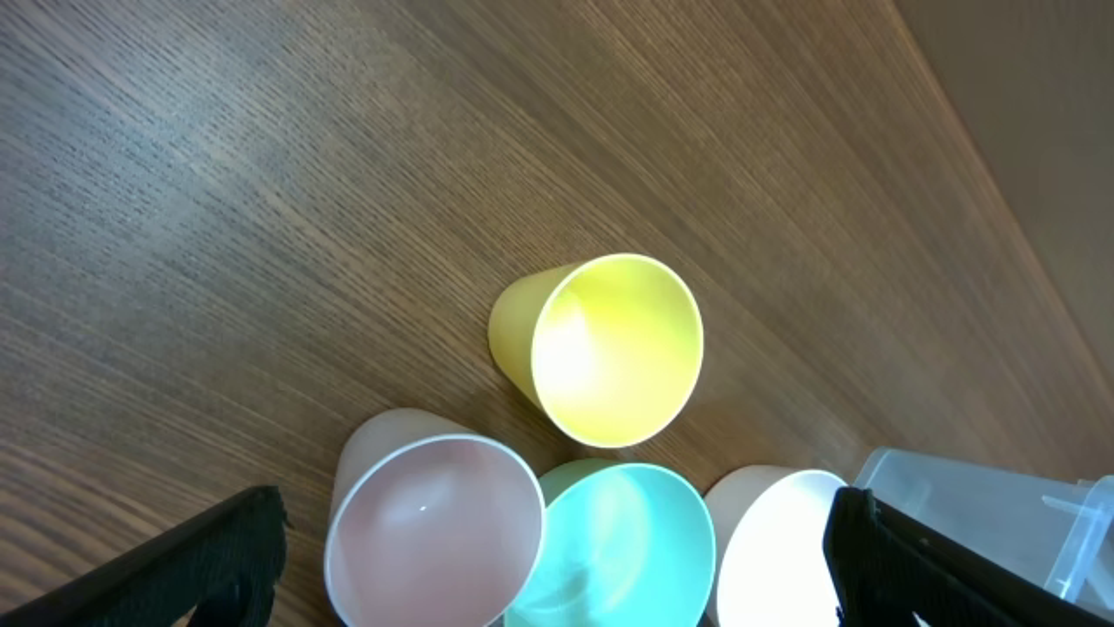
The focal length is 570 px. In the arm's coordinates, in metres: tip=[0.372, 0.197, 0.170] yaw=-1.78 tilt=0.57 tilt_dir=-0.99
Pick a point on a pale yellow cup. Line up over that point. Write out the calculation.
Pale yellow cup: at (594, 328)
Spot straight below the gripper: (390, 363)
Error right in the image ≈ 0.099 m
Error up in the image ≈ 0.016 m
Image right, in the arm's axes = (cos(yaw), sin(yaw)) = (cos(-1.78), sin(-1.78)) = (-0.208, -0.978)
Image up, in the arm's axes = (-sin(yaw), cos(yaw)) = (0.978, -0.208)
Move = error right × image right + error up × image up = 0.099 × (-0.208, -0.978) + 0.016 × (0.978, -0.208) = (-0.005, -0.100) m
Target = tip + move = (0.372, 0.197) + (-0.005, -0.100) = (0.367, 0.097) m
Length of the move = √((-0.005)² + (-0.100)²) = 0.100 m
Lined up to begin with (within 0.02 m)? 0.100 ≥ 0.02, so no
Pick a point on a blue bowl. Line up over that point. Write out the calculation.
Blue bowl: at (624, 572)
Spot straight below the gripper: (390, 363)
Error right in the image ≈ 0.131 m
Error up in the image ≈ -0.129 m
Image right, in the arm's axes = (cos(yaw), sin(yaw)) = (cos(-1.78), sin(-1.78)) = (-0.208, -0.978)
Image up, in the arm's axes = (-sin(yaw), cos(yaw)) = (0.978, -0.208)
Move = error right × image right + error up × image up = 0.131 × (-0.208, -0.978) + (-0.129) × (0.978, -0.208) = (-0.153, -0.101) m
Target = tip + move = (0.372, 0.197) + (-0.153, -0.101) = (0.219, 0.096) m
Length of the move = √((-0.153)² + (-0.101)²) = 0.183 m
Lined up to begin with (within 0.02 m)? 0.183 ≥ 0.02, so no
